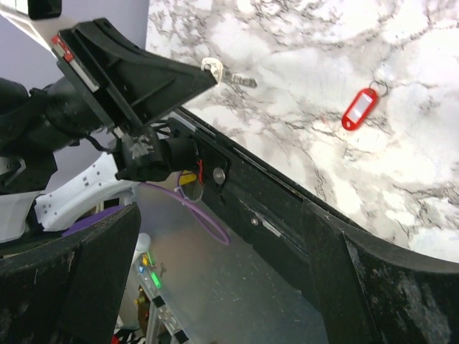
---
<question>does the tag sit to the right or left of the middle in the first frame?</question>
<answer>Right</answer>
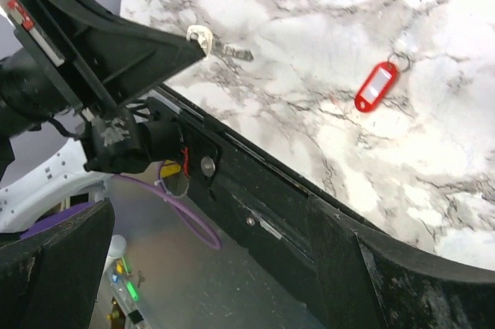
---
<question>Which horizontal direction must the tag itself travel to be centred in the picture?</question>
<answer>Left</answer>
